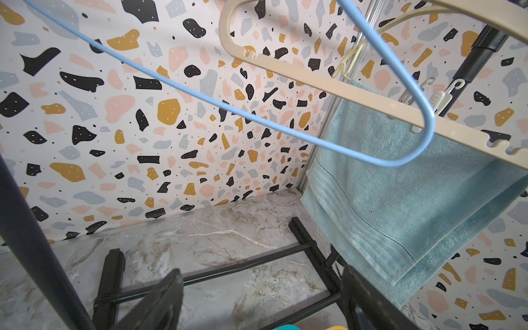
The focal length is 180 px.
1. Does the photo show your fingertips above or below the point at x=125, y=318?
In the photo, the fingertips are above the point at x=125, y=318.
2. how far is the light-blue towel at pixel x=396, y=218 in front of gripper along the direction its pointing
18.8 cm ahead.
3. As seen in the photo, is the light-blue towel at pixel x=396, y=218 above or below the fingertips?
In the photo, the light-blue towel at pixel x=396, y=218 is above the fingertips.
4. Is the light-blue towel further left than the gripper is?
no
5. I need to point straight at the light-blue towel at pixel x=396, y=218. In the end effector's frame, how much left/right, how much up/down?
It's 23.5 cm to the right and 12.3 cm down in the gripper's frame.
